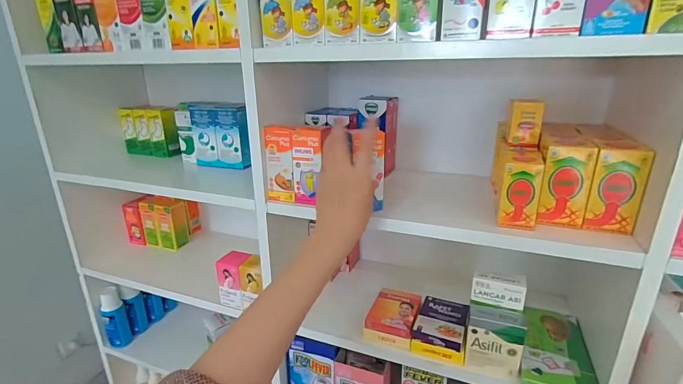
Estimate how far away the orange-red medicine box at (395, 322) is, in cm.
58.8
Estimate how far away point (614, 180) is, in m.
0.405
